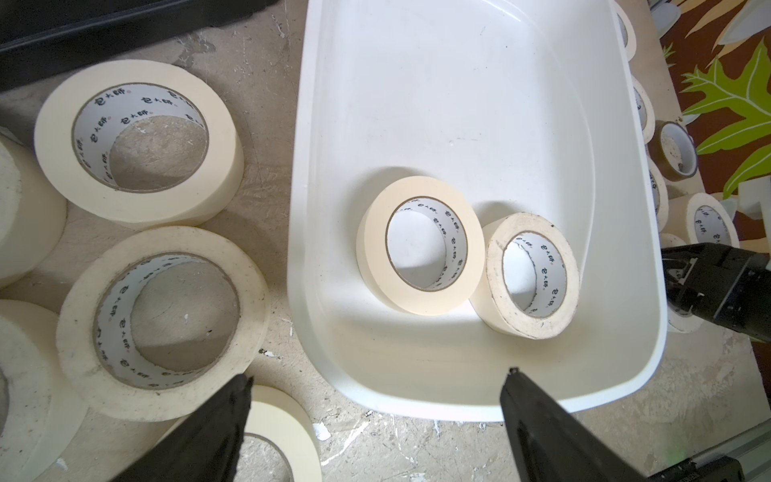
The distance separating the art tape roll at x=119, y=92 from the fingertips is 263 mm.
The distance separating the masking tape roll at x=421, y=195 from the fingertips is 176 mm.
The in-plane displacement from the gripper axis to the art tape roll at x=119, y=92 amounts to 192 mm to the left and 87 mm up.
